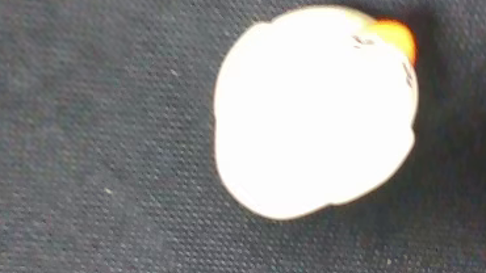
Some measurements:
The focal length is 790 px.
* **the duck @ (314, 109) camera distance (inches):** 6
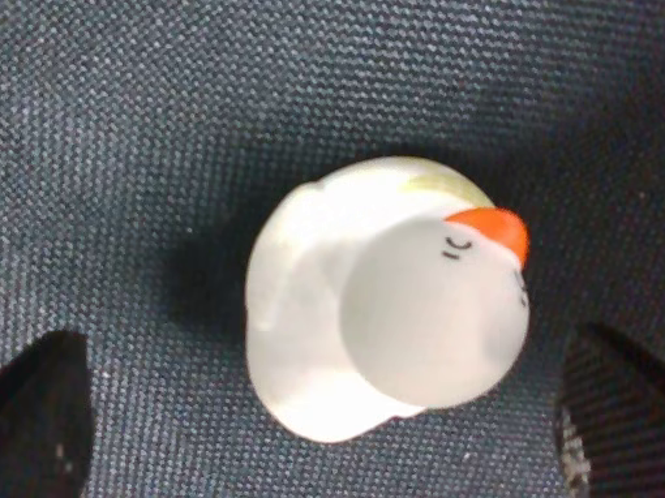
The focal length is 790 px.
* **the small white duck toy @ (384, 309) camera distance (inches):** 4
